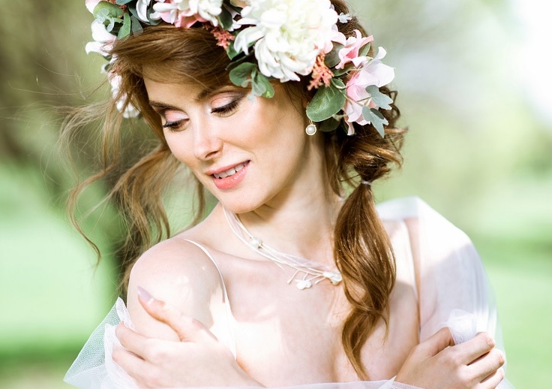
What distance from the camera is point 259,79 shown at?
2.20m

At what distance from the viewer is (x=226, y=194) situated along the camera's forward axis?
2.33 meters

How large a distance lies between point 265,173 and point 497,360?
2.91 feet

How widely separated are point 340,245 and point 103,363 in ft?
2.83

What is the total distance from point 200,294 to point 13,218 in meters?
16.1

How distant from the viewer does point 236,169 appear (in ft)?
7.59

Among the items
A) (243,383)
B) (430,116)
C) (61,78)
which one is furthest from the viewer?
(430,116)

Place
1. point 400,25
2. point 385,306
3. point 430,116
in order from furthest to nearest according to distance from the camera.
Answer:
point 430,116, point 400,25, point 385,306

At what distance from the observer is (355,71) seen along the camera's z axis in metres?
2.43

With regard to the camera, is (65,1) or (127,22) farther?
(65,1)

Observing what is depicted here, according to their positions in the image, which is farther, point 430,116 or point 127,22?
point 430,116

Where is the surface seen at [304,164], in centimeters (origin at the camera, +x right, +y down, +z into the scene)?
(10, -10, 263)

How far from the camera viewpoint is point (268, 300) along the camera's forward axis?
2.43 meters

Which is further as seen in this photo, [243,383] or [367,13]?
[367,13]

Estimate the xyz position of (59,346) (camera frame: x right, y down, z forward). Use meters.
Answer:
(-3.01, 2.11, 10.57)

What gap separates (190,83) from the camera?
219cm

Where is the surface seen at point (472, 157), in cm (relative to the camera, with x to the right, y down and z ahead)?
(257, -49, 1010)

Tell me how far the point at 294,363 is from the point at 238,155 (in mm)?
653

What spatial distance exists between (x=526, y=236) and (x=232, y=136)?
14.6 metres

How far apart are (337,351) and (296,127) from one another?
726 mm

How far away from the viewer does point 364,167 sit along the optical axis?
2.69 metres

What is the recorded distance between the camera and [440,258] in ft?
9.04

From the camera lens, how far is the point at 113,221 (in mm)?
4894
